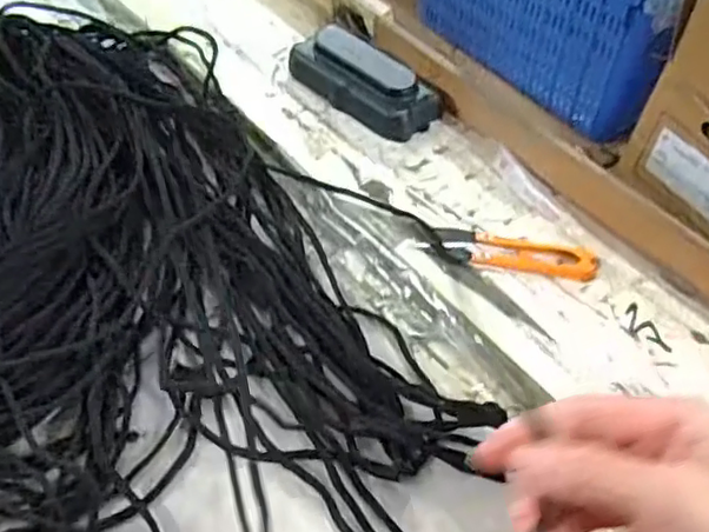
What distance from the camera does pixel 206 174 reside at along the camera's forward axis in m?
0.446

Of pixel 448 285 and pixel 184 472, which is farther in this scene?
pixel 448 285

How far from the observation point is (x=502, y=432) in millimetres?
280

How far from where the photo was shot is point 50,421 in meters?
0.337

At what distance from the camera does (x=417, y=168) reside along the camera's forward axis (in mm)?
454

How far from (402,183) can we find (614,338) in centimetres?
15.3

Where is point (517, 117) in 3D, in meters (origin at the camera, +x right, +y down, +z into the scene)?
(0.352, -0.322, 1.574)

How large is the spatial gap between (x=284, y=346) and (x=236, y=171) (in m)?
0.130

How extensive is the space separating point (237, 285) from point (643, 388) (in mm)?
219

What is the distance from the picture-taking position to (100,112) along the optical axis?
456 millimetres

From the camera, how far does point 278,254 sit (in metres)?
0.414

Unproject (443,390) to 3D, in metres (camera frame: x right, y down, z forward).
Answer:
(0.046, 0.064, 0.374)

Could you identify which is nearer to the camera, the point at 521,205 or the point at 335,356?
the point at 335,356

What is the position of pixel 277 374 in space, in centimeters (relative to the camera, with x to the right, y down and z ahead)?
(-3.9, 5.5, 36.8)

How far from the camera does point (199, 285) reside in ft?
1.312

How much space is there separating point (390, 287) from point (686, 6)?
0.985 metres

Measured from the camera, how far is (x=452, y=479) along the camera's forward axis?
341 mm

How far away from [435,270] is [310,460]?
0.125 meters

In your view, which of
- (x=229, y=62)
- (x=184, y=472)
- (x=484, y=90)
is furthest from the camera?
(x=484, y=90)

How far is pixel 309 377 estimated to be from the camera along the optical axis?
0.368 m

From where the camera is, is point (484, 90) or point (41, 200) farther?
point (484, 90)

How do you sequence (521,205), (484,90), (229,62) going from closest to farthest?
(521,205) → (229,62) → (484,90)

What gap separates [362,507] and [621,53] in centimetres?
121.4
